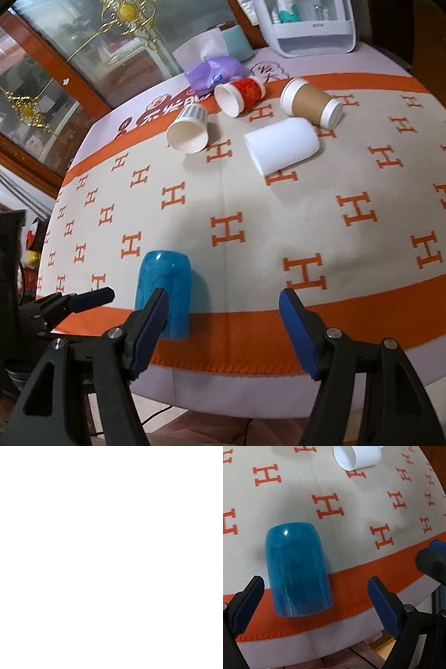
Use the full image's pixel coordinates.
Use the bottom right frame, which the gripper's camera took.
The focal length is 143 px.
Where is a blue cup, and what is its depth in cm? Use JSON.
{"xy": [297, 570], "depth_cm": 14.4}
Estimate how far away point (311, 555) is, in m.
0.15
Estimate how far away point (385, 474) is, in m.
0.29
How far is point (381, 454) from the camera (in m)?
0.24
